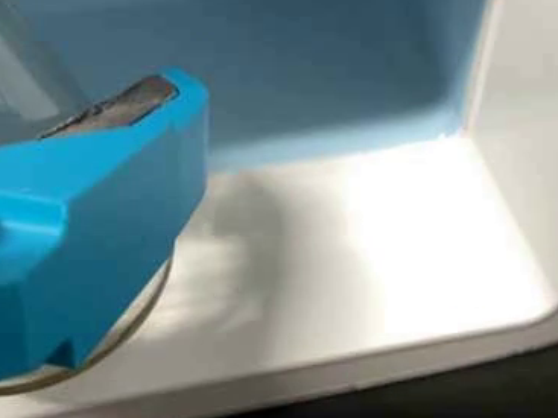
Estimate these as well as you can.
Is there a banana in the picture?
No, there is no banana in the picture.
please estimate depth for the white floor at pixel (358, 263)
Roughly 21.2 centimeters.
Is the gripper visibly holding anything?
No object can be seen in the gripper's grasp.
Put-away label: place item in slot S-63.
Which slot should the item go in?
Slot S-63
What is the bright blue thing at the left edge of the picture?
Part of the gripper
